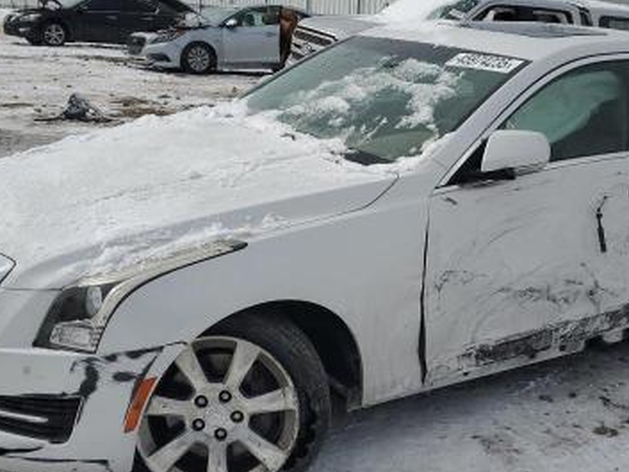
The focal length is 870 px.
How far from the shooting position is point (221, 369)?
2.93m

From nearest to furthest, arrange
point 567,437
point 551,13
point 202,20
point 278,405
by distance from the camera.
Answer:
1. point 278,405
2. point 567,437
3. point 551,13
4. point 202,20

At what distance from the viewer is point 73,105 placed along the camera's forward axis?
11224 mm

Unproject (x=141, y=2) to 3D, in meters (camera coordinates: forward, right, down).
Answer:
(22.59, -4.34, -5.86)

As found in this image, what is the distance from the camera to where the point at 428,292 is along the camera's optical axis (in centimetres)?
327

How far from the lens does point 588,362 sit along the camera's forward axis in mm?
4420

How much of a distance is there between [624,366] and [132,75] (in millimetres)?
14135

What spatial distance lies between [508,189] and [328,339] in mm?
931

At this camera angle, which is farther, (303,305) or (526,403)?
(526,403)

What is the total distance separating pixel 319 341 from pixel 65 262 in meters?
0.98

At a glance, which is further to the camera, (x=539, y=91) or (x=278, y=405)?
(x=539, y=91)

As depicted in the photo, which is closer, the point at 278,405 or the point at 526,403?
the point at 278,405

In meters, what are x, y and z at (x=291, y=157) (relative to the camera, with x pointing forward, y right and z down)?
(3.54, -0.09, -0.31)

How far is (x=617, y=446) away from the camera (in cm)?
355

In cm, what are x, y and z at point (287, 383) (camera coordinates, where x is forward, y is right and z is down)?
(298, -9, 51)

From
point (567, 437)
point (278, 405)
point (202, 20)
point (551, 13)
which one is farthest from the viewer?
point (202, 20)

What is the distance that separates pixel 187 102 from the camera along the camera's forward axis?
44.4 feet

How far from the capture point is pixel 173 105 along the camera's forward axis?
12860 mm

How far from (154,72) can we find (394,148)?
51.3 feet

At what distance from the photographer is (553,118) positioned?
3676mm

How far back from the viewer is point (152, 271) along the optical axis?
2.74 m

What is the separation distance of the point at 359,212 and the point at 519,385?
1.51 m

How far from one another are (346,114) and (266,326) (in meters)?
1.31
